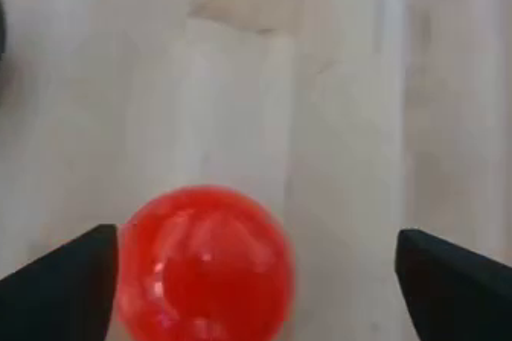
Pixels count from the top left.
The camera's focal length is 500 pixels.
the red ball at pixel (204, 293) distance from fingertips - 1.0 inches.
